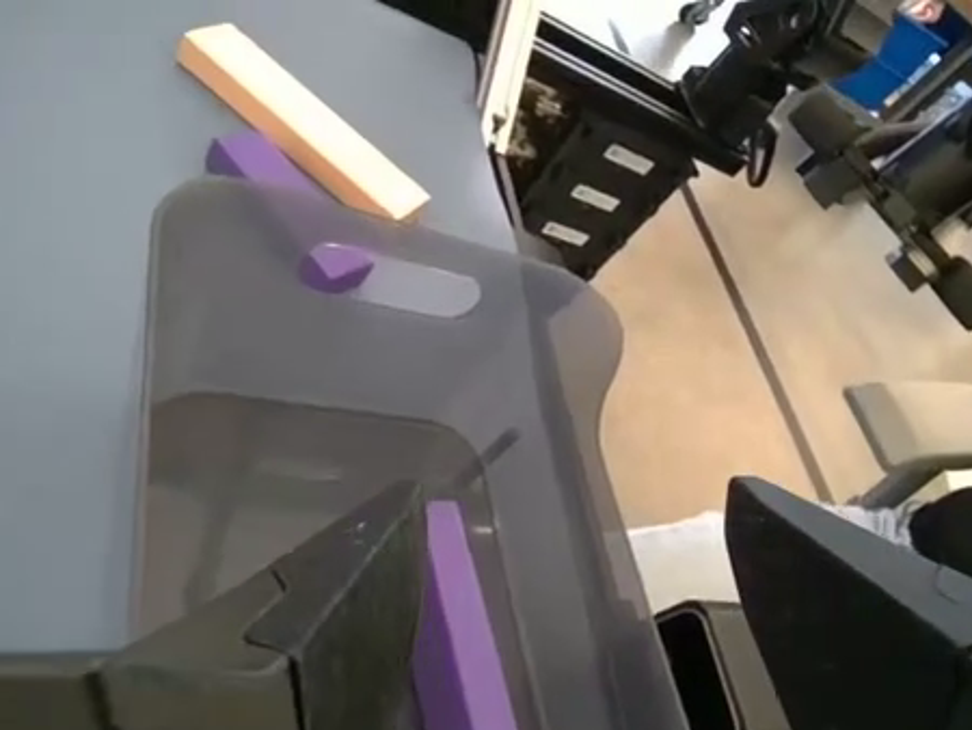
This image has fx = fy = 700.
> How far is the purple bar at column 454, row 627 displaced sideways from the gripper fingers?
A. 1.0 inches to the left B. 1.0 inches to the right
A.
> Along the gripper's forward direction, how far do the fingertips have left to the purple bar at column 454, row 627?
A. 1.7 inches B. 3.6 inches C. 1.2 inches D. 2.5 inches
D.
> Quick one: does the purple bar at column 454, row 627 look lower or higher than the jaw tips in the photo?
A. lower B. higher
A.
